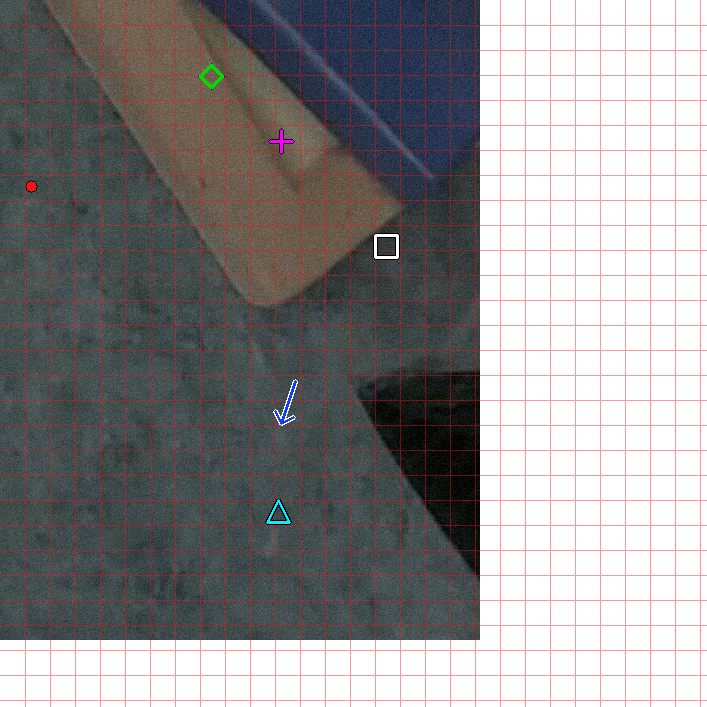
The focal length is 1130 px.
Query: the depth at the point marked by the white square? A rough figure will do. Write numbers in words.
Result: fourteen centimetres
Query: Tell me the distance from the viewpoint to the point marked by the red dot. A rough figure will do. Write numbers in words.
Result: twelve centimetres
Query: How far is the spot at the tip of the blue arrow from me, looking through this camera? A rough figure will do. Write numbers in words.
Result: fourteen centimetres
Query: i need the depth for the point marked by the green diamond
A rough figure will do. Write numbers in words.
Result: twelve centimetres
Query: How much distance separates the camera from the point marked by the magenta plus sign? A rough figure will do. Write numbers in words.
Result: thirteen centimetres
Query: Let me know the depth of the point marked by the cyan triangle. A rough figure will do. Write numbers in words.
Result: fourteen centimetres
